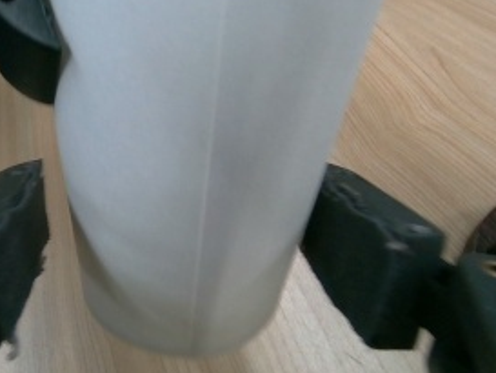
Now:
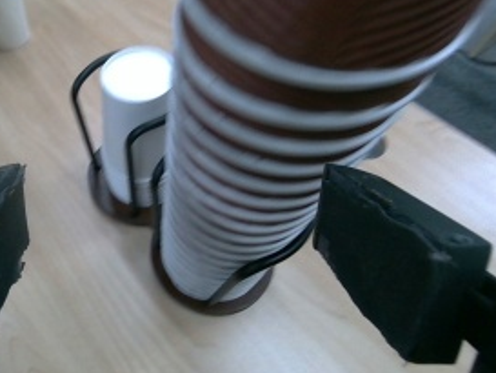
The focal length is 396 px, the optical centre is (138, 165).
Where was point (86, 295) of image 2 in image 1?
out of view
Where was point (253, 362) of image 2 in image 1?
out of view
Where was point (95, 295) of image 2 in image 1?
out of view
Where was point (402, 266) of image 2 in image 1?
on the gripper
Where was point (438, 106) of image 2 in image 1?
out of view
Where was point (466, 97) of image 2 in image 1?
out of view
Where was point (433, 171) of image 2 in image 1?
out of view
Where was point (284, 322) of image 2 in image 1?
out of view
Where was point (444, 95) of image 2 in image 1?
out of view
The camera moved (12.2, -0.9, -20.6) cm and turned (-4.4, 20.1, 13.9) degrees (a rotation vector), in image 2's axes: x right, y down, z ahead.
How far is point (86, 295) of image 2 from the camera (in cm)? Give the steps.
Same point in image 1: out of view, so can't triangulate
Estimated depth ~ 34.1 cm
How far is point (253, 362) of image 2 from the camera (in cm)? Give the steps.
Same point in image 1: out of view, so can't triangulate
Estimated depth ~ 30.6 cm
